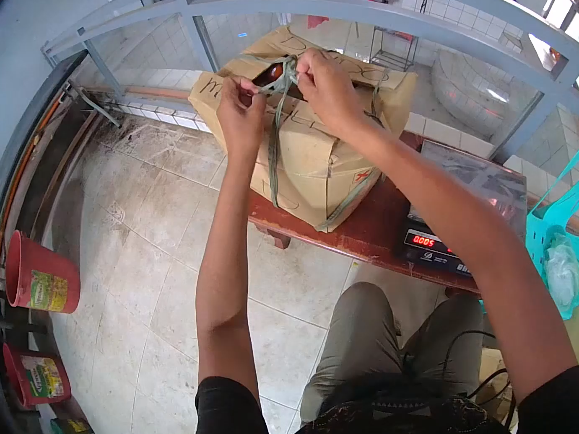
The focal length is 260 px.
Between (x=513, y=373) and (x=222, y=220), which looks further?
(x=222, y=220)

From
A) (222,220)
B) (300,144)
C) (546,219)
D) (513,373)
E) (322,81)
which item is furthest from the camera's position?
(546,219)

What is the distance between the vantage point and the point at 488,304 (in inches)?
7.54

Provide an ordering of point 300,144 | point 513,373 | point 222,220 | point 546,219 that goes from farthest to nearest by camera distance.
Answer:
point 546,219 → point 300,144 → point 222,220 → point 513,373

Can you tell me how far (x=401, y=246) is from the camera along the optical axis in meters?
0.614

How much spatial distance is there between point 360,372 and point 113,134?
2.223m

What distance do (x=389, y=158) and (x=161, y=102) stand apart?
5.434ft

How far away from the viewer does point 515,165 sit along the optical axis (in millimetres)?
943

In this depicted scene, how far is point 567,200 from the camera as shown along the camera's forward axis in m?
0.483

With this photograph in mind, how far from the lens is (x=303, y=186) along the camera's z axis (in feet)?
1.529

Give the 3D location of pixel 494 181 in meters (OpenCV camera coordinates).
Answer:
(0.533, -0.090, 0.515)

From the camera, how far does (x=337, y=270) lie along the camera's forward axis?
102.6cm

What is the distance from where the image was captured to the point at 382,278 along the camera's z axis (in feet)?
3.262

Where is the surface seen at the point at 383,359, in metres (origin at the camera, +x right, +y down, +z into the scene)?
(0.184, 0.308, 0.460)

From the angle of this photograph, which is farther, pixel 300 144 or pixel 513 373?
pixel 300 144

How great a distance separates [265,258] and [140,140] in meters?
1.268

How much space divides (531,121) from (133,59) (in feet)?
12.232

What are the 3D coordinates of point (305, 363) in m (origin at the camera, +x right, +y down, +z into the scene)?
(0.042, 0.608, 0.944)

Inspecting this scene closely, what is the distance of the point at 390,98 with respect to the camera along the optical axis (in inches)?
15.44

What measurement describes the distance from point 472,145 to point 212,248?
1.290 meters

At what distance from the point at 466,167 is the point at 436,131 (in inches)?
26.01

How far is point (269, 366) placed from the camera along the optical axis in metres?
0.953

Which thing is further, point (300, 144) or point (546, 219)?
point (546, 219)
